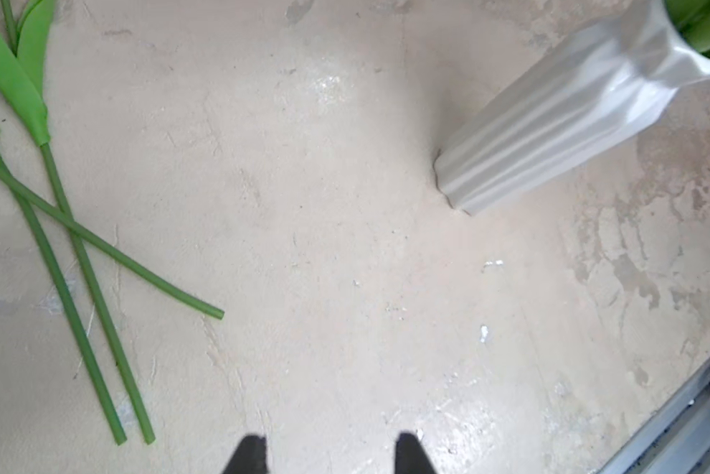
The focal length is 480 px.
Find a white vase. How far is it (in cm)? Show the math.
Location: (598, 89)
Edge pixels: (539, 61), (604, 149)
Apparent size = sqrt((604 - 539)^2 + (149 - 61)^2) = 109 px
Actual size: about 5.7 cm
Depth = focal length * actual size / apparent size = 480 * 5.7 / 109 = 25.1 cm
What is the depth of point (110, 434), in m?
0.247
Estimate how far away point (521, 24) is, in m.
0.454
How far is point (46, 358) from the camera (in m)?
0.250
